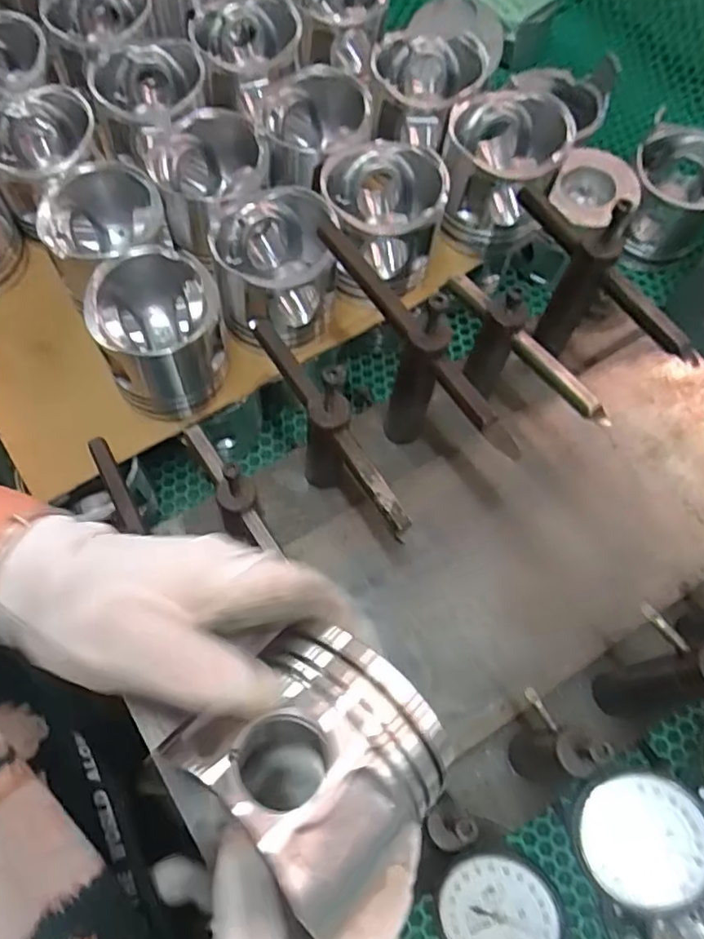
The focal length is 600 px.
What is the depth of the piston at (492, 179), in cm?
44.8
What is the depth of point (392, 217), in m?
0.40
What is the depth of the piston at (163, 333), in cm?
41.4
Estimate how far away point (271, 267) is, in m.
0.39
